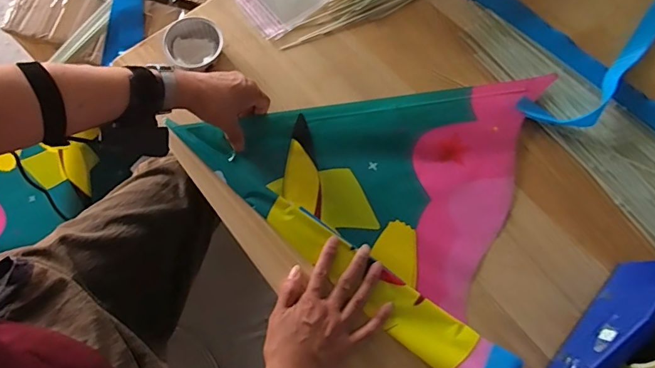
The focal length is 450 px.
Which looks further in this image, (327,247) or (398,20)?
(398,20)

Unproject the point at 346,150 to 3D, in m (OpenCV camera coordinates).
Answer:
(0.023, -0.047, 0.621)

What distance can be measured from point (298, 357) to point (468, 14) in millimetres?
557

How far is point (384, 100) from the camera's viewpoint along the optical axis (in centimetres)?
64.2

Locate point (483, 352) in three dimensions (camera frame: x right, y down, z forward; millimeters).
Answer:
(176, 191, 555)

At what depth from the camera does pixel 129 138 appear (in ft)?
2.919

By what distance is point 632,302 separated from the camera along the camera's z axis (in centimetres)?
54.3

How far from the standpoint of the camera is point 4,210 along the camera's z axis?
2.634 ft

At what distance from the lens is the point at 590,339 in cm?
54.6

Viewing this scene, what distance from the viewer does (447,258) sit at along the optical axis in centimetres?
60.0

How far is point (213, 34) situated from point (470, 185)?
0.425m

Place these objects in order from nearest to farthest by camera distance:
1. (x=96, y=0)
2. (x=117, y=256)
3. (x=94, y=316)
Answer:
(x=94, y=316), (x=117, y=256), (x=96, y=0)

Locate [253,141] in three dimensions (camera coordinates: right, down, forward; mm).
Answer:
(-102, -59, 607)

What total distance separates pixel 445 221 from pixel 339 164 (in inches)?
6.16

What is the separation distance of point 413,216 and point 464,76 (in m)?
0.224

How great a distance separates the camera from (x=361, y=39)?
0.680 metres

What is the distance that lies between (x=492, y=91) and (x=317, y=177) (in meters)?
0.278

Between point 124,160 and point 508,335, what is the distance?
73.7 centimetres

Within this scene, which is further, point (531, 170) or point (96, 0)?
point (96, 0)

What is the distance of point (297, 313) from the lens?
542mm

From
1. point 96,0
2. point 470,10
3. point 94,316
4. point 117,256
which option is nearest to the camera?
point 94,316

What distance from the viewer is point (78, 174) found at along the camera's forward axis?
0.851 metres

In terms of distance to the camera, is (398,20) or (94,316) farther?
(398,20)
